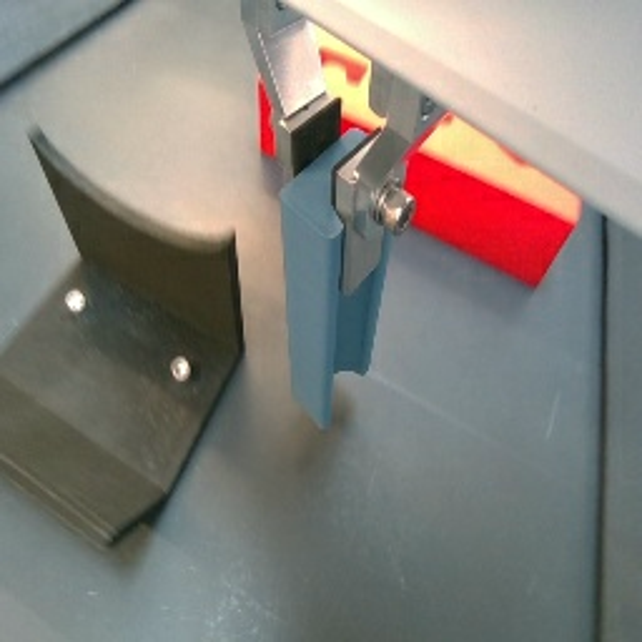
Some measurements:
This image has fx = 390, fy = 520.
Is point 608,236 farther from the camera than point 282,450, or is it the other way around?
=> Point 608,236
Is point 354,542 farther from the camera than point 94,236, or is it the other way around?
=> Point 94,236
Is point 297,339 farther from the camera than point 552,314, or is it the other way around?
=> Point 552,314
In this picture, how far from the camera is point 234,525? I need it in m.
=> 0.195 m
